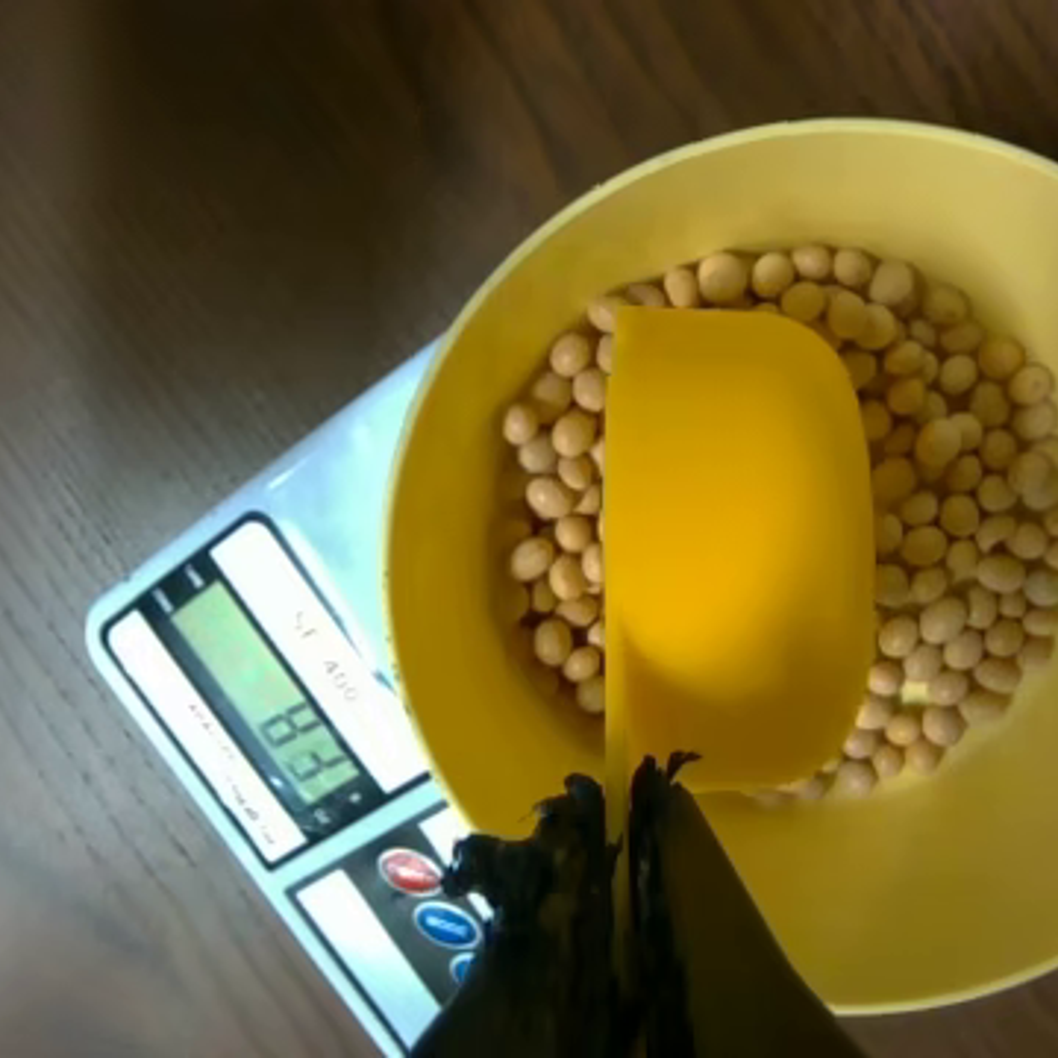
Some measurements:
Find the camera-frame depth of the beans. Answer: 15.4 cm
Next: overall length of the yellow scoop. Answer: 6.5 cm
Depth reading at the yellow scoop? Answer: 12.1 cm
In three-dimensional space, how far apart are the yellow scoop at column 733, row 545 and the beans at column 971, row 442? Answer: 5.7 cm
